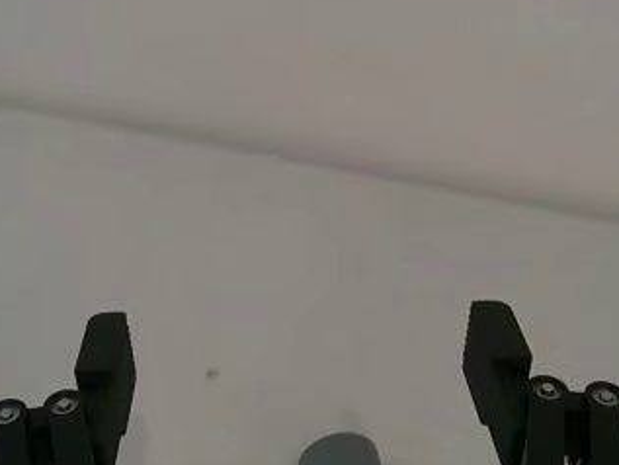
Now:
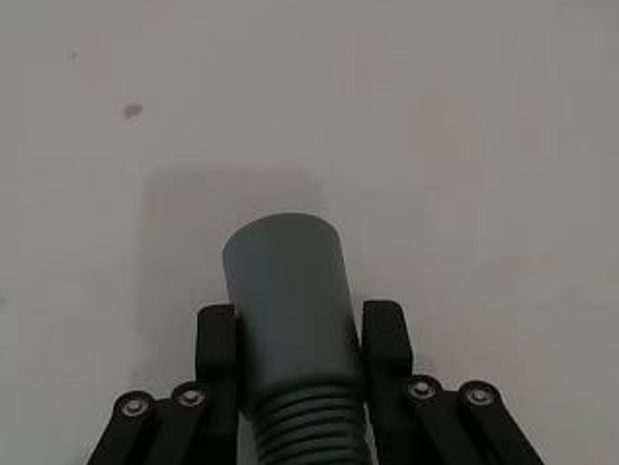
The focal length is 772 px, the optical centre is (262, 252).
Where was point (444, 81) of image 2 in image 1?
[423, 347]
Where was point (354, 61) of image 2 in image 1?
[362, 338]
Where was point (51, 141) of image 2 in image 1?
[163, 402]
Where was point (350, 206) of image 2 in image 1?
[371, 434]
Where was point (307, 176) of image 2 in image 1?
[340, 416]
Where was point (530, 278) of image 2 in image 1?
out of view
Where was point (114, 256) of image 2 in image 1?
out of view
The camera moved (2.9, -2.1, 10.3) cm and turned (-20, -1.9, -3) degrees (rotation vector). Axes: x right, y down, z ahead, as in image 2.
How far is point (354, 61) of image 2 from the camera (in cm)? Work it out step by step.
Same point in image 1: (362, 338)
Lens distortion: small
Corrected for the turn = (362, 338) rotated by (20, 1.9, 3) degrees = (393, 71)
Shift in x = 393 − 354 = 39 px
Pixels from centre = 393 − 262 = 131 px
Depth = (focal length × move right − pixels from centre × move ahead) / shift = (772 × 2.9 − 131 × 10.3) / 39 = (2238.8 − 1349.3) / 39 = 889.5 / 39 = 22.8 cm
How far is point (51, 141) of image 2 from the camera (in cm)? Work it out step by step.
Same point in image 1: (163, 402)
Lens distortion: small
Corrected for the turn = (163, 402) rotated by (20, 1.9, 3) degrees = (189, 125)
Shift in x = 189 − 51 = 138 px
Pixels from centre = 189 − 262 = -73 px
Depth = (focal length × move right − pixels from centre × move ahead) / shift = (772 × 2.9 − (-73) × 10.3) / 138 = (2238.8 − (-751.9)) / 138 = 2990.7 / 138 = 21.7 cm
